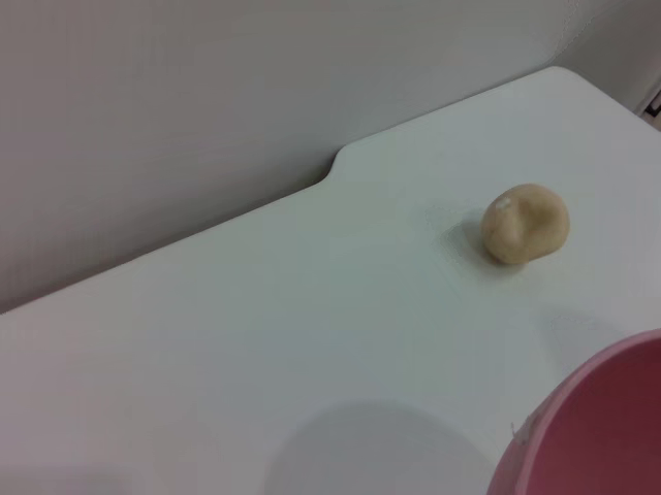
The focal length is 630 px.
Q1. How far away does the spot at pixel (x=358, y=240) sit from the point where this was shot, in cm? A rough figure will do. Reply in plain English.
A1. From the viewpoint of this photo, the spot at pixel (x=358, y=240) is 44 cm away.

Q2. How far away does the spot at pixel (x=383, y=192) sit from the point where this was shot, in cm? A rough figure will do. Reply in plain English.
A2. From the viewpoint of this photo, the spot at pixel (x=383, y=192) is 48 cm away.

Q3. How far away does the spot at pixel (x=46, y=53) sit from the point where this was shot, in cm? A rough figure will do. Reply in plain English.
A3. From the viewpoint of this photo, the spot at pixel (x=46, y=53) is 27 cm away.

Q4. How far away does the spot at pixel (x=75, y=62) sit from the point where this was shot, in cm? A rough figure will do. Reply in plain English.
A4. From the viewpoint of this photo, the spot at pixel (x=75, y=62) is 28 cm away.

